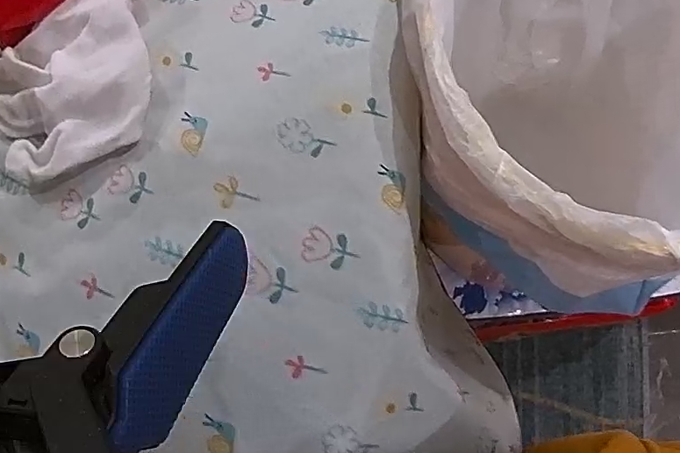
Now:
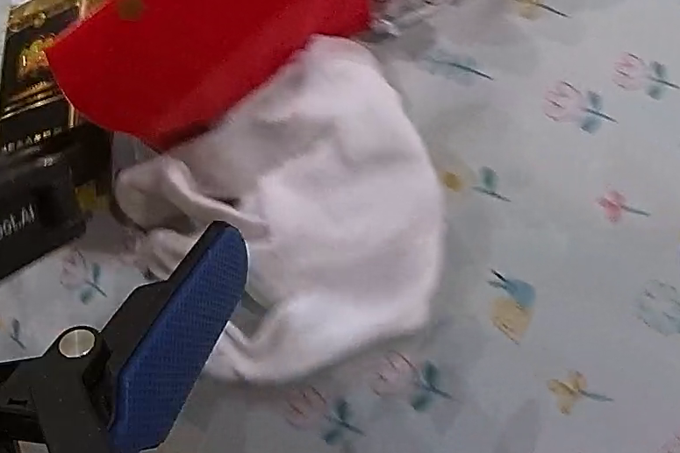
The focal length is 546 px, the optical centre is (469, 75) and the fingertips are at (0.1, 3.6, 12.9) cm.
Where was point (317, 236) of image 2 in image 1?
[75, 78]
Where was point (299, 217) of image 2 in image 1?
[67, 69]
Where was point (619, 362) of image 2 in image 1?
[262, 171]
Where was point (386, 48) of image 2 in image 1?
out of view
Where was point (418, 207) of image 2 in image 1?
[131, 60]
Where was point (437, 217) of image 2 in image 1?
[145, 69]
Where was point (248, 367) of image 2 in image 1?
[36, 169]
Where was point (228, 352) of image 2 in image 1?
[25, 159]
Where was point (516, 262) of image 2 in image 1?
[199, 106]
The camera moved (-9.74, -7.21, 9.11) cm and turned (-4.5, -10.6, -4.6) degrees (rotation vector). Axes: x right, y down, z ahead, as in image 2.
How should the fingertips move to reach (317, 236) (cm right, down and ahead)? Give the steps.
In image 1: (75, 78)
Lens distortion: too large to triangulate
Estimated depth ≈ 14.0 cm
Right of the camera ≈ -4.1 cm
Down from the camera ≈ 4.4 cm
From the fingertips = (right, down, depth) - fingertips = (-4.1, 4.4, 14.0) - (0.1, 3.6, 12.9) = (-4.2, 0.8, 1.1) cm
Between the fingers? maybe
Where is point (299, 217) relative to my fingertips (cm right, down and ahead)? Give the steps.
In image 1: (67, 69)
Lens distortion: too large to triangulate
Estimated depth ≈ 14.0 cm
Right of the camera ≈ -4.6 cm
Down from the camera ≈ 3.9 cm
From the fingertips = (right, down, depth) - fingertips = (-4.6, 3.9, 14.0) - (0.1, 3.6, 12.9) = (-4.7, 0.3, 1.1) cm
Between the fingers? maybe
